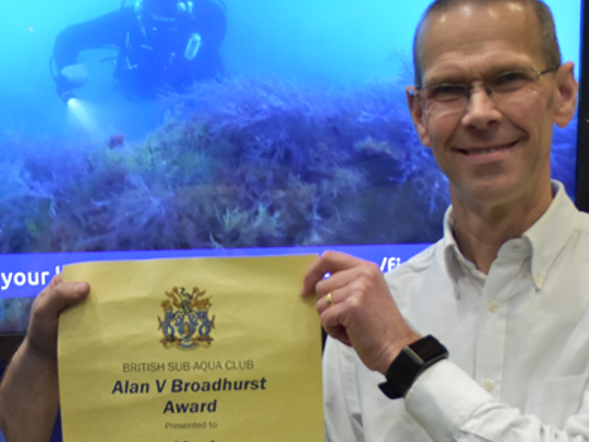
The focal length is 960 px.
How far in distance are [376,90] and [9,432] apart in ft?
2.94

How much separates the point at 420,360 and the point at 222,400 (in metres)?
0.30

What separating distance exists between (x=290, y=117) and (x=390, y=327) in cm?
68

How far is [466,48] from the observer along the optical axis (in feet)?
4.33

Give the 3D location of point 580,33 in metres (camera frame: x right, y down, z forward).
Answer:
(0.52, -0.34, 1.83)

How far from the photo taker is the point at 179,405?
4.33 feet

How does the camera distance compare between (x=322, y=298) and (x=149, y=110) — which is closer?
(x=322, y=298)

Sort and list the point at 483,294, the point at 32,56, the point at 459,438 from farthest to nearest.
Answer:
1. the point at 32,56
2. the point at 483,294
3. the point at 459,438

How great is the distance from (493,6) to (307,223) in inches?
24.0

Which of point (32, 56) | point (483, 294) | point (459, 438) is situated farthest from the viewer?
point (32, 56)

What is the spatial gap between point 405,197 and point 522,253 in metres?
0.46

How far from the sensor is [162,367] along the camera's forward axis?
4.35 feet

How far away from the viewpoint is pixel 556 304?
1.34m

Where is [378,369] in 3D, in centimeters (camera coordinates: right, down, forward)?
(11, 19, 122)

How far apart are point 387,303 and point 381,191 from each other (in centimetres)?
61

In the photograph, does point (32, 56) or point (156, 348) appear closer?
point (156, 348)

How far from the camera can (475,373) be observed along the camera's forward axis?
1.36 metres

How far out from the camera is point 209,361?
132 centimetres

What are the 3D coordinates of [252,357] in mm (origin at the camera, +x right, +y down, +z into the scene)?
(-59, 189, 1321)

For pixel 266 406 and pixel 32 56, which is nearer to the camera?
pixel 266 406

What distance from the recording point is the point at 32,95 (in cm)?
177

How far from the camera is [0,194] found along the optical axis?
1775mm

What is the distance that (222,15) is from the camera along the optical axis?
1.79m
